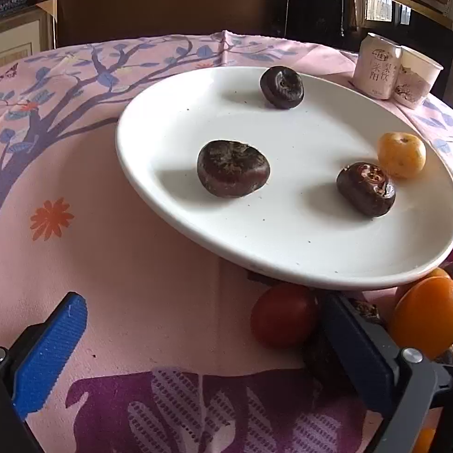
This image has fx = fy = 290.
In this photo, the way the orange at <429, 318> must go, left or right, to reach the small red tomato at <285, 316> is left.
Horizontal move in the image needed to bring the white plate at <295, 230> to the orange at <429, 318>: right.
For the orange at <429, 318> versus the dark brown fruit at <233, 169> in the camera frame, the vertical direction is down.
If the orange at <429, 318> were picked up and set down at the dark brown fruit at <233, 169>, it would have traveled across the image to the left.
the orange at <429, 318> is the destination; in depth from the camera, the white plate at <295, 230> goes closer
